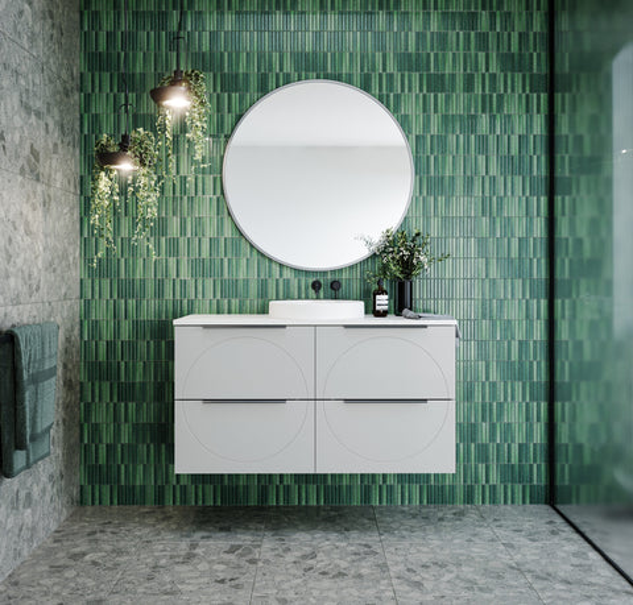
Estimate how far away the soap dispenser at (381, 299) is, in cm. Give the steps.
Endpoints: (380, 278), (380, 317)
Actual size ≈ 16.6 cm
Apparent size = 317 - 278 = 39 px
Focal length ≈ 640 px
Distance from the camera = focal length × actual size / apparent size = 640 × 16.6 / 39 = 272.4 cm
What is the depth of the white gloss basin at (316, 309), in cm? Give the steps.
Endpoints: (268, 310), (364, 309)
Actual size ≈ 39.1 cm
Apparent size = √((364 - 268)² + (310 - 309)²) = 96 px
Distance from the camera = focal length × actual size / apparent size = 640 × 39.1 / 96 = 260.7 cm
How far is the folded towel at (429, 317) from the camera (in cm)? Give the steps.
Endpoints: (403, 309), (460, 339)
Actual size ≈ 26.2 cm
Apparent size = √((460 - 403)² + (339 - 309)²) = 64 px
Distance from the camera = focal length × actual size / apparent size = 640 × 26.2 / 64 = 262.0 cm
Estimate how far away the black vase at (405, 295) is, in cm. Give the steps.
Endpoints: (402, 280), (401, 314)
Actual size ≈ 15.3 cm
Apparent size = √((402 - 401)² + (314 - 280)²) = 34 px
Distance from the camera = focal length × actual size / apparent size = 640 × 15.3 / 34 = 288.0 cm
